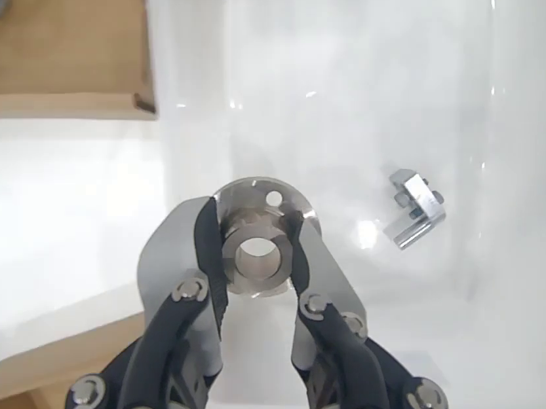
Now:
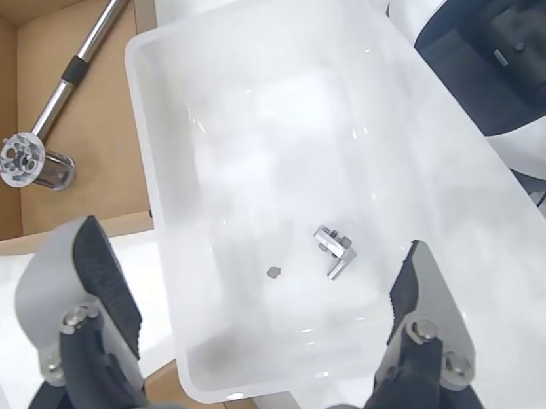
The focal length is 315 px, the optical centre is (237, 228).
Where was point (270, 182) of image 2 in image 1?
[335, 83]
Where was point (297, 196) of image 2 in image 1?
[369, 115]
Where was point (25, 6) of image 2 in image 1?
out of view
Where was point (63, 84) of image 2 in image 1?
out of view
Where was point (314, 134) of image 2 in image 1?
[423, 19]
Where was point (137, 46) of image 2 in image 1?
out of view
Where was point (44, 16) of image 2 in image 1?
out of view
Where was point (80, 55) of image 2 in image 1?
out of view
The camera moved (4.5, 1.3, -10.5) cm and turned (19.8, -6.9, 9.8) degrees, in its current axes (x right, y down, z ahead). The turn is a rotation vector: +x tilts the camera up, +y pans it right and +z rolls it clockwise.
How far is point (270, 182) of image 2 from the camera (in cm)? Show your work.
Match in image 1: (335, 83)
Lens distortion: small
With the camera's turn undone = (335, 83) rotated by (-19.8, 6.9, -9.8) degrees = (350, 181)
Shift in x = 350 − 270 = 80 px
Pixels from centre = 350 − 237 = 113 px
Depth = (focal length × move right − pixels from centre × move ahead) / shift = (315 × 4.5 − 113 × (-10.5)) / 80 = (1417.5 − (-1186.5)) / 80 = 2604 / 80 = 32.5 cm
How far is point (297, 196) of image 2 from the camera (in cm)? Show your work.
Match in image 1: (369, 115)
Lens distortion: small
With the camera's turn undone = (369, 115) rotated by (-19.8, 6.9, -9.8) degrees = (392, 202)
Shift in x = 392 − 297 = 95 px
Pixels from centre = 392 − 237 = 155 px
Depth = (focal length × move right − pixels from centre × move ahead) / shift = (315 × 4.5 − 155 × (-10.5)) / 95 = (1417.5 − (-1627.5)) / 95 = 3045 / 95 = 32.1 cm
